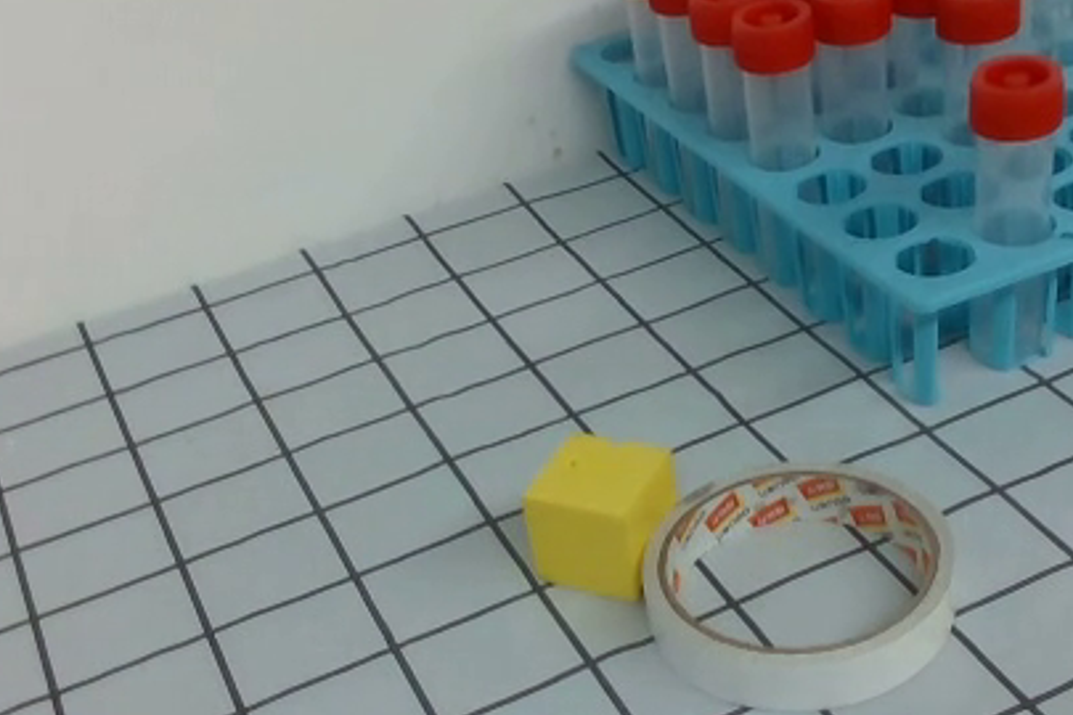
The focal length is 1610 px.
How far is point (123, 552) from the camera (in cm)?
54.0
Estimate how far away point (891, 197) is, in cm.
58.5
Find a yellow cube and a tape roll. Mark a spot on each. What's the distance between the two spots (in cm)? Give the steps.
Yellow cube: pixel (600, 496), depth ≈ 48.0 cm
Tape roll: pixel (841, 673), depth ≈ 44.5 cm
Offset in the image plane ≈ 8.3 cm
Depth offset = 48.0 - 44.5 = 3.5 cm
Straight-line distance = √(offset in the image plane² + depth offset²) = √(8.3² + 3.5²) = 9.0 cm
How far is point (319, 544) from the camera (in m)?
0.53
